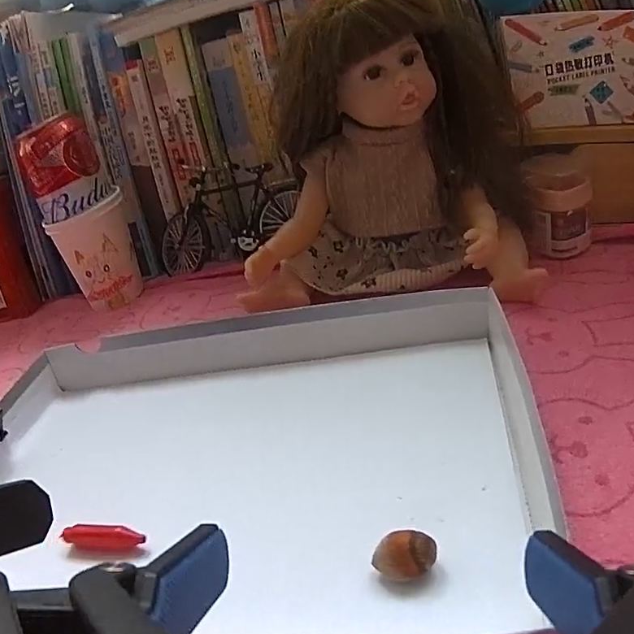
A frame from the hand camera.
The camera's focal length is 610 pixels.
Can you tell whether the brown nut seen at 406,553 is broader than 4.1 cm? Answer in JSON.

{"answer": false}

